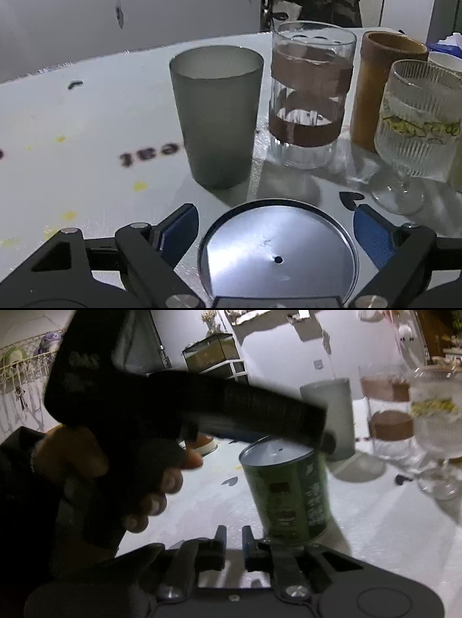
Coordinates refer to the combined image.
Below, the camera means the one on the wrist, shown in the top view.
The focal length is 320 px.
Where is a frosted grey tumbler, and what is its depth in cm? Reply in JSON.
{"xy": [215, 118], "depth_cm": 24.0}
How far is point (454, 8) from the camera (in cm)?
163.7
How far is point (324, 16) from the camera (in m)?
1.349
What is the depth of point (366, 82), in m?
0.314
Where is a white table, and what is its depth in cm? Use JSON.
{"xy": [63, 165], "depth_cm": 28.5}
